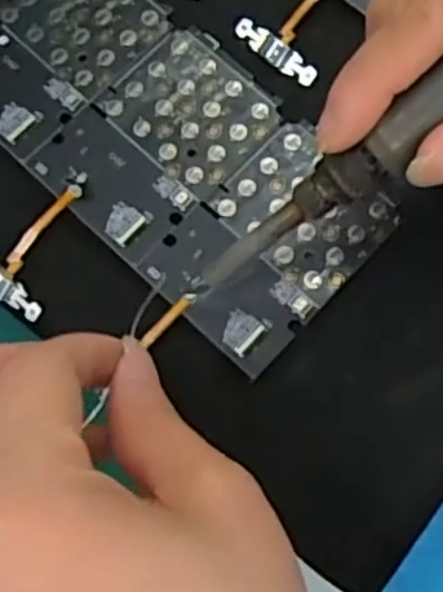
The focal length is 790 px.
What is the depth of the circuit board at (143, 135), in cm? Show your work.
Opposite edges: (80, 218), (237, 70)
Physical size ≈ 7.6 cm
Size in the image = √((237 - 80)² + (218 - 70)²) = 216 px
Distance = focal length × physical size / size in the image = 790 × 7.6 / 216 = 27.8 cm
